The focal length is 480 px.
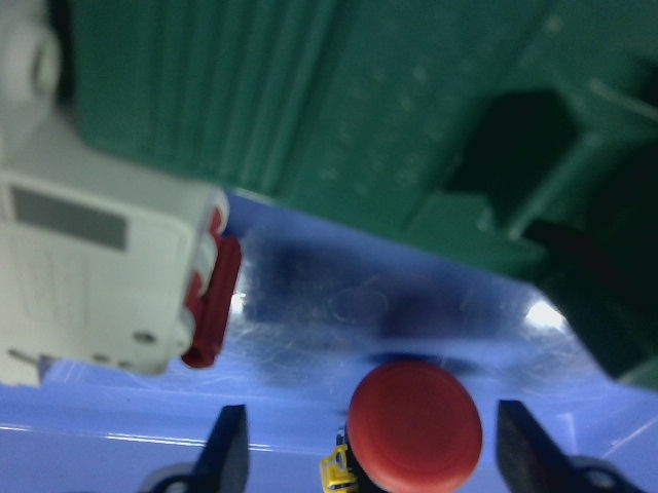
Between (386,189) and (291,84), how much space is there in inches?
0.70

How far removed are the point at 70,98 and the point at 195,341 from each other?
0.048 meters

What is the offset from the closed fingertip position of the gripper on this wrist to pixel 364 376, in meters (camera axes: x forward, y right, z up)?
(-0.002, -0.002, 0.015)

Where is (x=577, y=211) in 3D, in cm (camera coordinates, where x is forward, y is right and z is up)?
(6.2, 3.2, 0.5)

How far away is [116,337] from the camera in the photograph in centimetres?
8.2

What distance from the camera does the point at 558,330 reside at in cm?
13.5

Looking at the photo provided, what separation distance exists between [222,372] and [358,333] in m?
0.053

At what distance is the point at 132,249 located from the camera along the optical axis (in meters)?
0.066

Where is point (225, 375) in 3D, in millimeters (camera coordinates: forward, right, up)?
(164, -37, -44)

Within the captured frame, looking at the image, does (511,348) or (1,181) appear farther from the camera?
(511,348)

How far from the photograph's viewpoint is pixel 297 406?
0.179 m

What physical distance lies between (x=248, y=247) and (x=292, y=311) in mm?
28

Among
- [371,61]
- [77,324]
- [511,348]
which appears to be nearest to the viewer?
[371,61]

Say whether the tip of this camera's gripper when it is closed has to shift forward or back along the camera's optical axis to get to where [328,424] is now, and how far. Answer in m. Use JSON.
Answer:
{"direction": "forward", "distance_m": 0.029}

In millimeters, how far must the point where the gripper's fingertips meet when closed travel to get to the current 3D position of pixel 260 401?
42

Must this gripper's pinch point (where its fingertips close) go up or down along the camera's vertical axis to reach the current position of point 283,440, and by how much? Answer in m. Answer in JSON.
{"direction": "down", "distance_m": 0.024}

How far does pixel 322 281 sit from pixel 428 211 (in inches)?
2.53

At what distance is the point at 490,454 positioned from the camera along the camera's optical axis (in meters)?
0.132

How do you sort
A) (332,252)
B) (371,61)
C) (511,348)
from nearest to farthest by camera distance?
1. (371,61)
2. (332,252)
3. (511,348)

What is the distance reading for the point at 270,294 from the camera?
12.9 centimetres

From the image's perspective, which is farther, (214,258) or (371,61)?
(214,258)

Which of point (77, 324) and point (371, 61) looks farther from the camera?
point (77, 324)

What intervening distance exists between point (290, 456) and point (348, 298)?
0.114 m

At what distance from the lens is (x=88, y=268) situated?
6.9 cm

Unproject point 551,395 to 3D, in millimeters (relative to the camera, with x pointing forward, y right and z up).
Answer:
(164, 75, -51)

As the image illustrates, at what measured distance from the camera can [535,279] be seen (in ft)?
0.236

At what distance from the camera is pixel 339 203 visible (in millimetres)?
64
